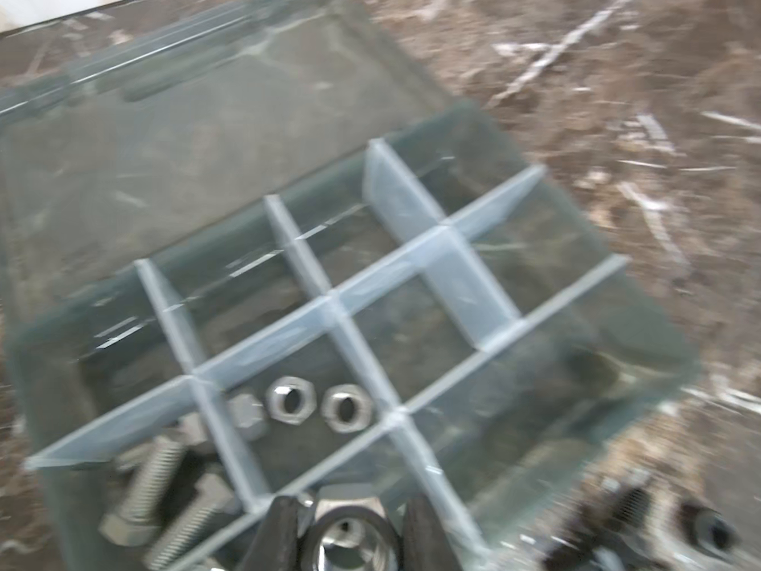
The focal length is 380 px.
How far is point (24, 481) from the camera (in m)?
0.209
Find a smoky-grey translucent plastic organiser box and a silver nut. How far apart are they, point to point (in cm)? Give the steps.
Smoky-grey translucent plastic organiser box: pixel (217, 302), depth ≈ 24.3 cm
Silver nut: pixel (290, 399), depth ≈ 22.4 cm
Difference in the image plane ≈ 7.2 cm
Depth difference = 24.3 − 22.4 = 1.9 cm
Straight-line distance = √(difference in the image plane² + depth difference²) = √(7.2² + 1.9²) = 7.4 cm
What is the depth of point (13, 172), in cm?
27.4
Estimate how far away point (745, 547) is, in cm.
21.2
